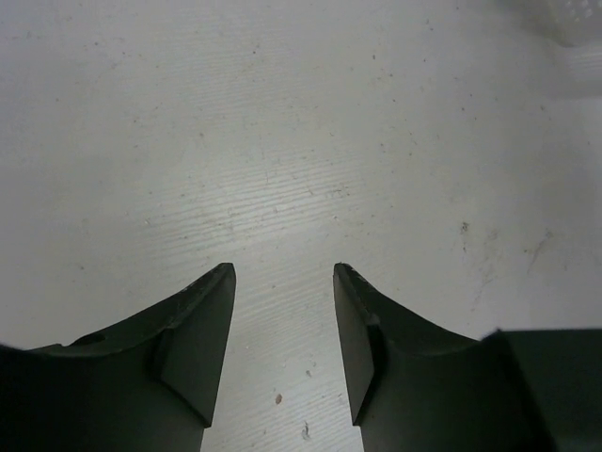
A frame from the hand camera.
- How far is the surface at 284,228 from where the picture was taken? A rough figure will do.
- About 250 millimetres from the camera.
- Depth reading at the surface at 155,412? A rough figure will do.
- Around 73 millimetres.
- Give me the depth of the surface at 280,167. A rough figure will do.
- Its depth is about 257 millimetres.
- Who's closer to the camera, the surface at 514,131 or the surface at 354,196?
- It looks like the surface at 354,196 is nearer.
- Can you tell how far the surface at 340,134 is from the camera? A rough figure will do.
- Approximately 278 millimetres.
